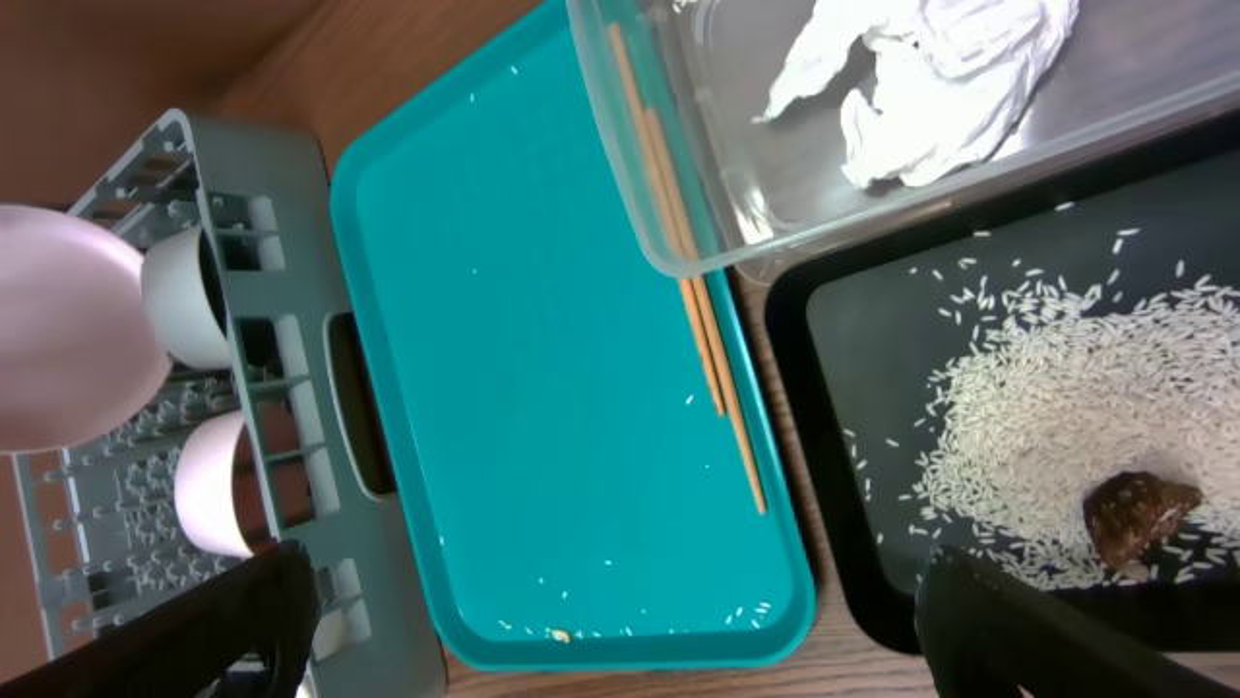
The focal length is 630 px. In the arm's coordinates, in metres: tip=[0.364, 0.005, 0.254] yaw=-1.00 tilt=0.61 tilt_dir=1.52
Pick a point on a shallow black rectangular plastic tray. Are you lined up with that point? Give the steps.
Shallow black rectangular plastic tray: pixel (863, 338)
Spot straight below the gripper: (869, 378)
Error right in the image ≈ -0.005 m
Error up in the image ≈ 0.021 m
Image right, in the arm's axes = (cos(yaw), sin(yaw)) = (cos(-1.00), sin(-1.00)) = (0.540, -0.841)
Image up, in the arm's axes = (-sin(yaw), cos(yaw)) = (0.841, 0.540)
Move = error right × image right + error up × image up = -0.005 × (0.540, -0.841) + 0.021 × (0.841, 0.540) = (0.015, 0.016) m
New position = tip + move = (0.364, 0.005) + (0.015, 0.016) = (0.379, 0.021) m
Distance to move = √(0.015² + 0.016²) = 0.022 m
Lined up (within 0.02 m)? 0.022 ≥ 0.02, so no
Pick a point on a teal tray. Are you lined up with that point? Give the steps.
Teal tray: pixel (591, 534)
Spot straight below the gripper: (869, 378)
Error right in the image ≈ -0.168 m
Error up in the image ≈ -0.116 m
Image right, in the arm's axes = (cos(yaw), sin(yaw)) = (cos(-1.00), sin(-1.00)) = (0.540, -0.841)
Image up, in the arm's axes = (-sin(yaw), cos(yaw)) = (0.841, 0.540)
Move = error right × image right + error up × image up = -0.168 × (0.540, -0.841) + (-0.116) × (0.841, 0.540) = (-0.188, 0.079) m
New position = tip + move = (0.364, 0.005) + (-0.188, 0.079) = (0.176, 0.084) m
Distance to move = √((-0.188)² + 0.079²) = 0.204 m
Lined up (within 0.02 m)? 0.204 ≥ 0.02, so no
